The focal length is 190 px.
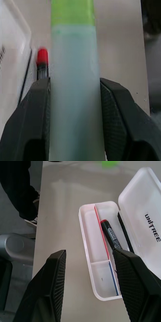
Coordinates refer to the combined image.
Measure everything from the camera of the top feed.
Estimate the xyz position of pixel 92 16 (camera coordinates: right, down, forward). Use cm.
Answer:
(0.6, -3.4, 9.7)

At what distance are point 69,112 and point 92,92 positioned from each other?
0.045 feet

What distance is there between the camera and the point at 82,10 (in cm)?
9.5

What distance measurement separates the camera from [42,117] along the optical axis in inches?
2.46

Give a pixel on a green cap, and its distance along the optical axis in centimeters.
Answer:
(73, 1), 9.5 centimeters

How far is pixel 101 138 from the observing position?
0.083m

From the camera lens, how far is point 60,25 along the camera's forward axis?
0.092 metres

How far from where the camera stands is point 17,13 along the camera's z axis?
259 millimetres

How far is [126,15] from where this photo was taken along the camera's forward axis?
14.11 inches

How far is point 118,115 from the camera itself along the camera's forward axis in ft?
0.215

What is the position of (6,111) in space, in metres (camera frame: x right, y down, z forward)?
(-0.091, 0.038, 0.220)

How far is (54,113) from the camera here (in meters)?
0.083

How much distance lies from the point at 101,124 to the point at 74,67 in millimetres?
29

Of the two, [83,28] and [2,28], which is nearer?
[83,28]

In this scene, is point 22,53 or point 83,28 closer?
point 83,28

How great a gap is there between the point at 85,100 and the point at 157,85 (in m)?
0.418

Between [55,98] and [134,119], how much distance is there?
0.036 meters

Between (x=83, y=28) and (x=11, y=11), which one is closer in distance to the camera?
(x=83, y=28)
